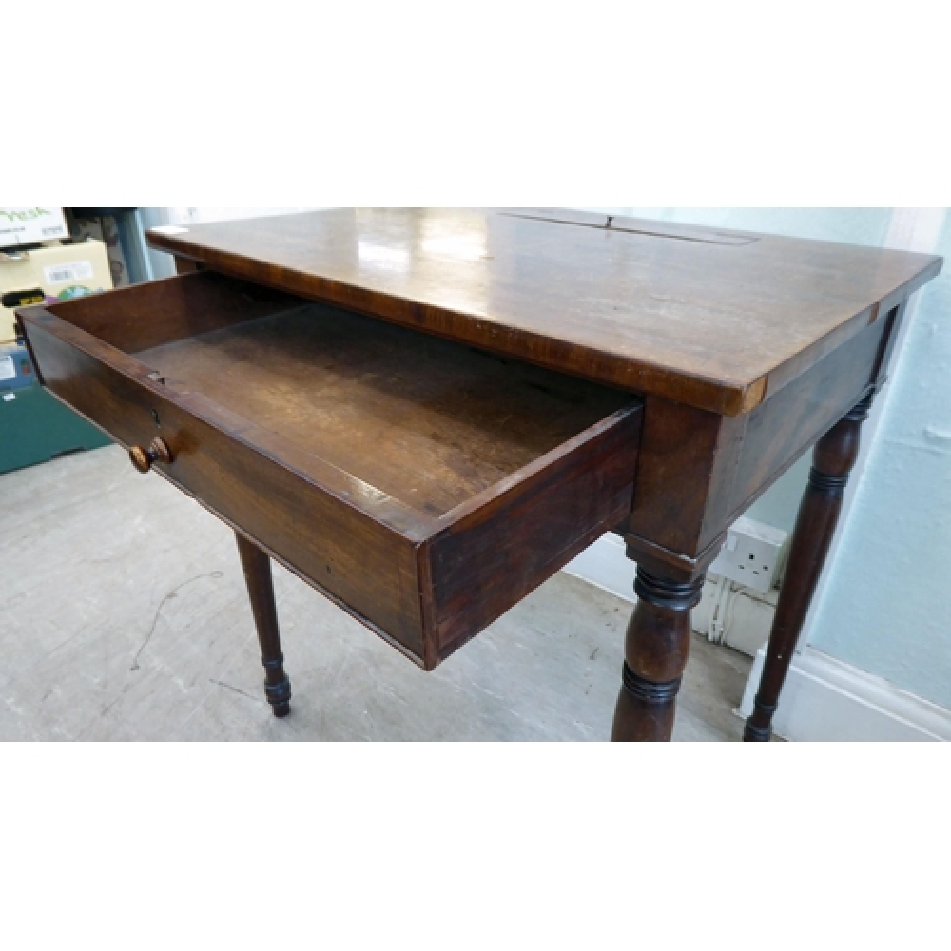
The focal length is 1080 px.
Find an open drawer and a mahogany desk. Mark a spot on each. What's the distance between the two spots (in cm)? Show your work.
Open drawer: at (350, 444), depth ≈ 116.6 cm
Mahogany desk: at (491, 407), depth ≈ 122.7 cm
Difference in the image plane ≈ 15.9 cm
Depth difference = 122.7 − 116.6 = 6.1 cm
Distance = √(difference in the image plane² + depth difference²) = √(15.9² + 6.1²) = 17.0 cm
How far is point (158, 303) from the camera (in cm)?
141.8
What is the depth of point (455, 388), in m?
1.280
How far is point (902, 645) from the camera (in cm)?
164.1
